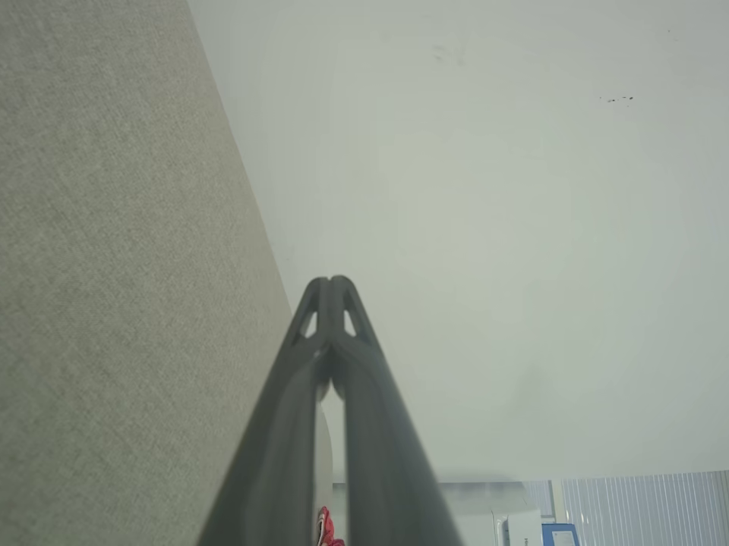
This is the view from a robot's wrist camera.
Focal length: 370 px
distance camera the spot at column 241, row 23
Tell me briefly. Answer: It's roughly 18.6 inches from the lens.
From the camera's point of view, is the spot at column 245, row 216 or the spot at column 529, row 232 farther away? Tell me briefly. Answer: The spot at column 529, row 232 is more distant.
Quick one: depth of the spot at column 100, row 133? Tell me briefly. Answer: The camera is 7.1 inches from the spot at column 100, row 133.
Could you check which is nearer to the camera, the spot at column 725, row 21 or the spot at column 159, row 139? Tell me briefly. Answer: Closer: the spot at column 159, row 139
